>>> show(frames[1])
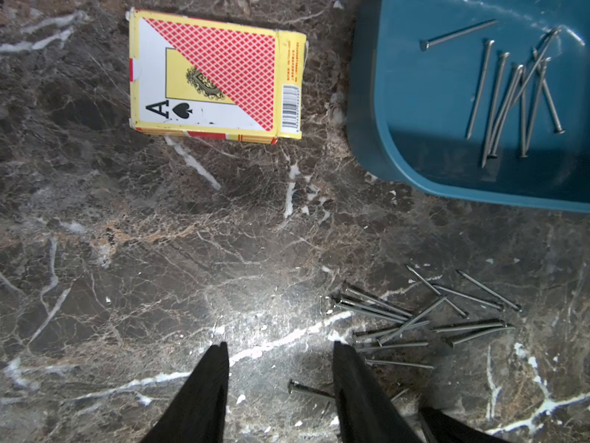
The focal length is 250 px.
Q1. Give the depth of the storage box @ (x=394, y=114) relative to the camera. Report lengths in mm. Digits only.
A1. 199

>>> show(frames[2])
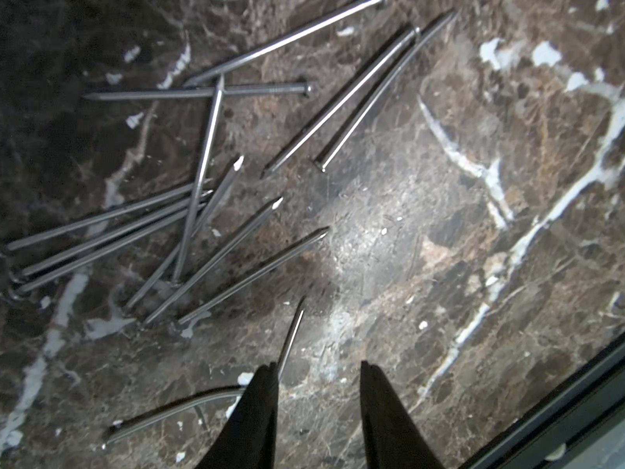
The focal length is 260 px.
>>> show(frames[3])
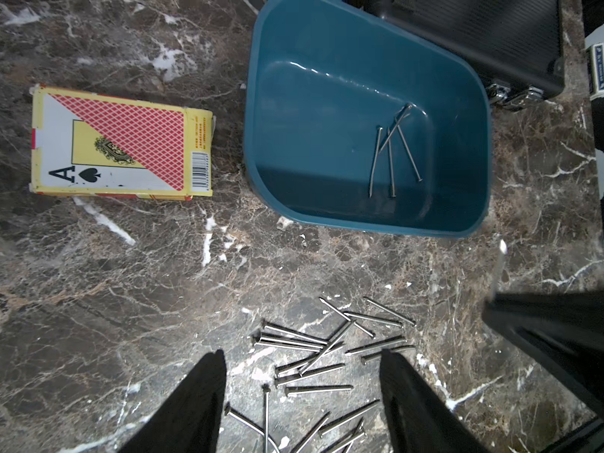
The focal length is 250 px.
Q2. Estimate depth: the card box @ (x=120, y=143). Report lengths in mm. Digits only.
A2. 180

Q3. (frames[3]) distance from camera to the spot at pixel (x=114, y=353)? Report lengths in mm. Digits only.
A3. 191

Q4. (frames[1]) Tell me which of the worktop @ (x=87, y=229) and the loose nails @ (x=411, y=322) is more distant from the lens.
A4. loose nails

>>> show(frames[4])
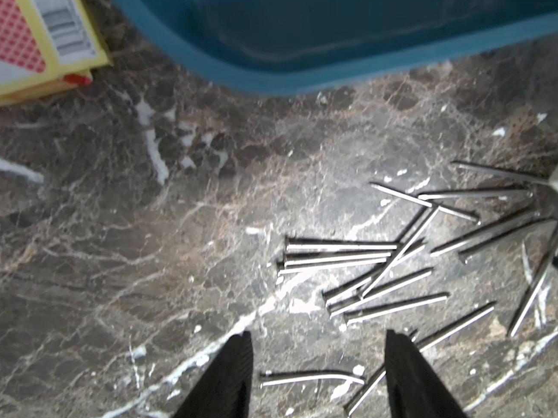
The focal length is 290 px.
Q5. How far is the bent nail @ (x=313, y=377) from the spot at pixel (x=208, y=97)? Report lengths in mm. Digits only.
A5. 174

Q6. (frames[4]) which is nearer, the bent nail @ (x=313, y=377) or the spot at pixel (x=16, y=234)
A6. spot at pixel (x=16, y=234)

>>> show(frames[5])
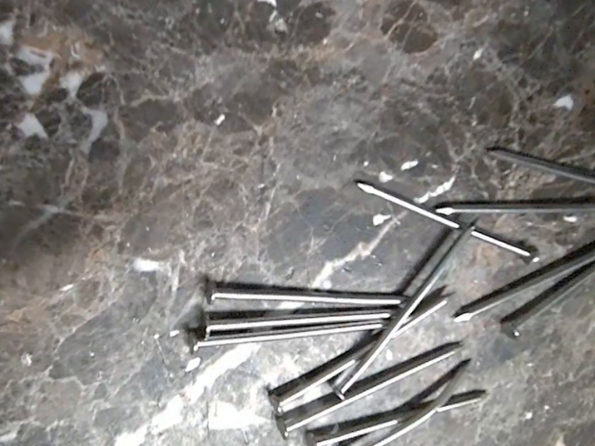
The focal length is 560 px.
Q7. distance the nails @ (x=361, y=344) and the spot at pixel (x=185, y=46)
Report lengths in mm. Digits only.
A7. 107

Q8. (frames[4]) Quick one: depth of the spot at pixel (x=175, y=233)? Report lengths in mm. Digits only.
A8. 167

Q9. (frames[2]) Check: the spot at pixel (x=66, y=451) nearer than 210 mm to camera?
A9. Yep

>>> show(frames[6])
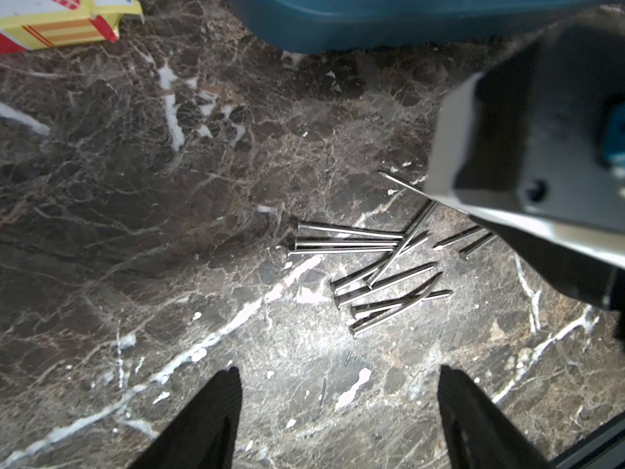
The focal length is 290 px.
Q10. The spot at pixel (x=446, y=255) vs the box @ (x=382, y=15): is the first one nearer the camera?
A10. Nope

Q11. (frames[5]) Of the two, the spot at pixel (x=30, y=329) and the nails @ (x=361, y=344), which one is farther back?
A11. nails @ (x=361, y=344)

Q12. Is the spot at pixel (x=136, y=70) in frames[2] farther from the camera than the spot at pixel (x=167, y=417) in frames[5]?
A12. Nope

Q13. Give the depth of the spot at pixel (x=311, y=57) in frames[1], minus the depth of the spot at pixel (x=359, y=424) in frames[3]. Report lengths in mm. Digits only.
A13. -80

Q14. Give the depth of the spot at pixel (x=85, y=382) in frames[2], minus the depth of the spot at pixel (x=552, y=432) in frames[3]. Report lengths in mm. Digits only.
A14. -263

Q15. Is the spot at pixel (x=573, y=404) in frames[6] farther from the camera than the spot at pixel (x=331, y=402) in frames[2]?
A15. Yep

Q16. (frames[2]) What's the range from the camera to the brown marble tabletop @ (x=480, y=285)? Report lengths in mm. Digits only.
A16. 129

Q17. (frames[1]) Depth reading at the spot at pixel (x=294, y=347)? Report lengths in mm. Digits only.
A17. 204

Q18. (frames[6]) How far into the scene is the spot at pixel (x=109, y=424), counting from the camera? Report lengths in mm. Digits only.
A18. 168

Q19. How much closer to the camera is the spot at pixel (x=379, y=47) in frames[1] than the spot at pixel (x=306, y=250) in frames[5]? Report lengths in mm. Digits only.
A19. 56

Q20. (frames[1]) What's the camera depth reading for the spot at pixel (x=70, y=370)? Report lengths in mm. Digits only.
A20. 169

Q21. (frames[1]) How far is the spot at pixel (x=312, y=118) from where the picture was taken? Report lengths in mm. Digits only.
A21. 188

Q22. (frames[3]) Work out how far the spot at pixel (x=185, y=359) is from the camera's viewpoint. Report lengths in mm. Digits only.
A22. 208

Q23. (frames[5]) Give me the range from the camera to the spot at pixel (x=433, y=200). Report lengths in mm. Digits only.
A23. 198

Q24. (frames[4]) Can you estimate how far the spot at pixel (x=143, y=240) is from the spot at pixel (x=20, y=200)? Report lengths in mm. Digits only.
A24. 57

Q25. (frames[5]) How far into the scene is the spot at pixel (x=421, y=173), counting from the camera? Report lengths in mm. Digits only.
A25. 195

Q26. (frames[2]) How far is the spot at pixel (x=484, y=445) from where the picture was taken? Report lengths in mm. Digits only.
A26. 166

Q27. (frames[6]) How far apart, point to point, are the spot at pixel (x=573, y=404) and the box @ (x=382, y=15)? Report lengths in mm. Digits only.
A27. 311

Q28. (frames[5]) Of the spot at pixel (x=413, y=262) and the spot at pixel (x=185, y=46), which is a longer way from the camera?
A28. spot at pixel (x=413, y=262)

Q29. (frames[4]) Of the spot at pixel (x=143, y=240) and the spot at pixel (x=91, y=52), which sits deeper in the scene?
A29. spot at pixel (x=143, y=240)

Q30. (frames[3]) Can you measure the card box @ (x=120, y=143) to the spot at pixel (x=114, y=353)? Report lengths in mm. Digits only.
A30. 144

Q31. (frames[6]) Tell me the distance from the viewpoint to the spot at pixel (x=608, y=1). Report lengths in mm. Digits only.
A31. 115

